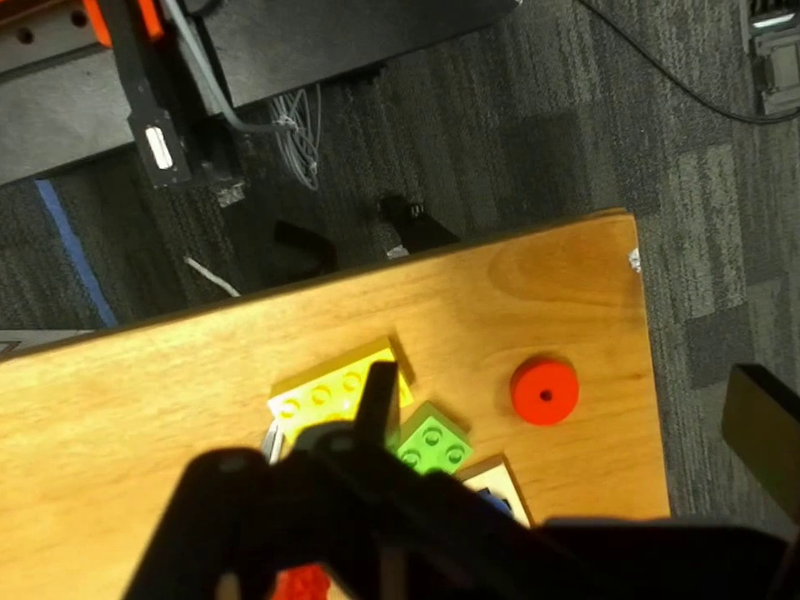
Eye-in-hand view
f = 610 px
Operator: Camera distance of the orange disc @ x=545, y=386? No need to be exact.
Robot: 320 mm.
Operator: check: width of the orange disc @ x=545, y=386 < 70 mm? Write 1 for yes and 0 for no.
Robot: 1
Operator: depth from camera for the yellow block @ x=316, y=398
No need to be exact.
Robot: 293 mm.
